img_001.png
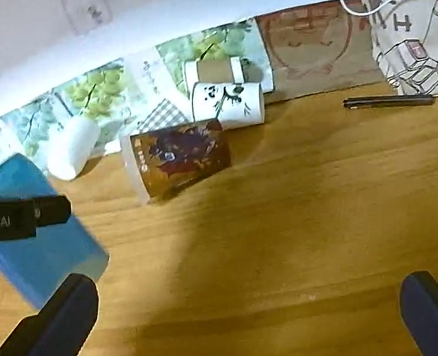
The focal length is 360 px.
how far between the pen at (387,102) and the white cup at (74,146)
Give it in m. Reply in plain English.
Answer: The distance of the pen at (387,102) from the white cup at (74,146) is about 0.448 m.
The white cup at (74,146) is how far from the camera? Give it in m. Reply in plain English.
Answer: In camera coordinates, the white cup at (74,146) has a depth of 0.530 m.
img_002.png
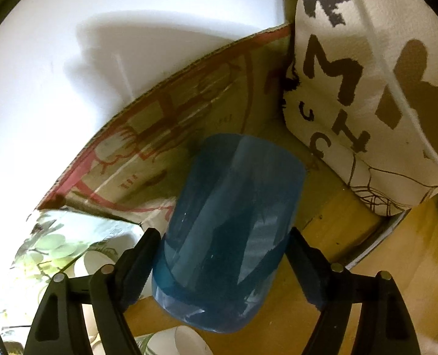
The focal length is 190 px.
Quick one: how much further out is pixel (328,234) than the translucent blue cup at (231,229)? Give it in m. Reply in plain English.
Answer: The distance from the camera to pixel (328,234) exceeds that to the translucent blue cup at (231,229) by 0.089 m.
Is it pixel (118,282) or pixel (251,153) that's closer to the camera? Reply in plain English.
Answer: In this photo, of pixel (118,282) and pixel (251,153), the one closer to the camera is pixel (118,282).
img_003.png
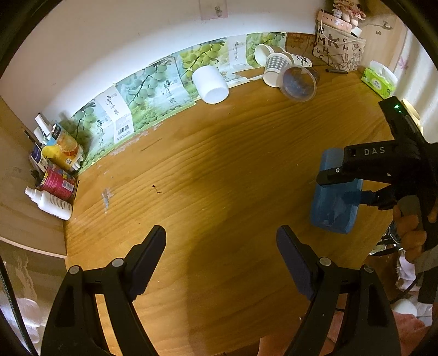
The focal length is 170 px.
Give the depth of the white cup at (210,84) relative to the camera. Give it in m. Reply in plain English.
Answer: The picture puts the white cup at (210,84) at a depth of 0.305 m.
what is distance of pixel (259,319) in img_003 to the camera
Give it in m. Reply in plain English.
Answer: From where the picture was taken, pixel (259,319) in img_003 is about 0.172 m away.
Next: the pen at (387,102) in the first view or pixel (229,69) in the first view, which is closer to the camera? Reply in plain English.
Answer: Comparing the pen at (387,102) in the first view and pixel (229,69) in the first view, the smaller distance from the camera belongs to the pen at (387,102) in the first view.
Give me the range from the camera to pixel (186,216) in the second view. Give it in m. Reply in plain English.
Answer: Measured from the camera, pixel (186,216) in the second view is 0.094 m away.
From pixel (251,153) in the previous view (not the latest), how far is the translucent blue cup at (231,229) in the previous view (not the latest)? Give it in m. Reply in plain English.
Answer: From pixel (251,153) in the previous view (not the latest) to the translucent blue cup at (231,229) in the previous view (not the latest) it is 0.039 m.
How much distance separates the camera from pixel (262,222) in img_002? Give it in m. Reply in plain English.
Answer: Along the camera's viewing axis, pixel (262,222) in img_002 is 0.088 m out.
